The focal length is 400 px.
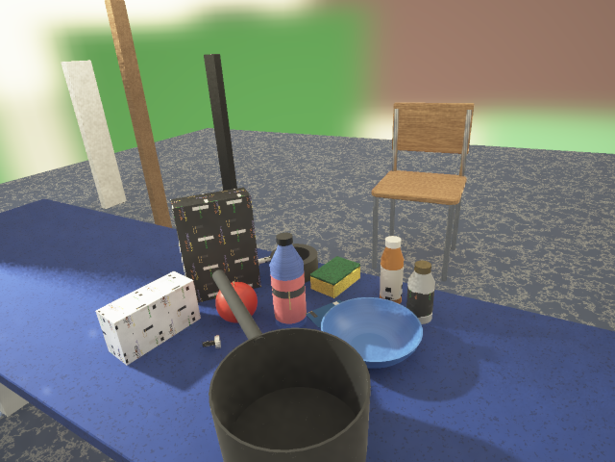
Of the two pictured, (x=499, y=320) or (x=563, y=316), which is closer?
(x=499, y=320)

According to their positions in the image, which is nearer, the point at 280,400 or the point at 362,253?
the point at 280,400

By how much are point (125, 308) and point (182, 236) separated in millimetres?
172

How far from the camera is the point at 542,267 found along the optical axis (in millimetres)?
2190

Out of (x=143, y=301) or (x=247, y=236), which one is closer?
(x=143, y=301)

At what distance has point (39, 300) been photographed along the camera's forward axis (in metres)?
0.90

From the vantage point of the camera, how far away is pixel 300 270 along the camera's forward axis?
726 mm

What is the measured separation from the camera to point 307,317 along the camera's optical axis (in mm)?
800

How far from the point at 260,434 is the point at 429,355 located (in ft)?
1.02

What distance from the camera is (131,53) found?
2292 millimetres

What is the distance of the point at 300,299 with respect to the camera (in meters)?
0.75

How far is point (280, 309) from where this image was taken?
0.75m

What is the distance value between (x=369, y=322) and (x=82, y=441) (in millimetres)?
1172

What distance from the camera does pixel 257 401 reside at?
609mm

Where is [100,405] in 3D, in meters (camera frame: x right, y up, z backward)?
(-0.323, -0.272, -0.622)

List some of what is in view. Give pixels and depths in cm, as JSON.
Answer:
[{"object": "bowl", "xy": [375, 329], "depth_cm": 74.7}, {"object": "box", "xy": [148, 317], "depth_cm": 71.2}, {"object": "bottle", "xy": [391, 270], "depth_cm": 78.4}, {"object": "sponge", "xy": [334, 276], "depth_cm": 86.0}]

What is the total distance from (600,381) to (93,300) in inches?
38.30

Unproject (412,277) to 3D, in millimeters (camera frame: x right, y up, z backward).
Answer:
(196, -87, -743)
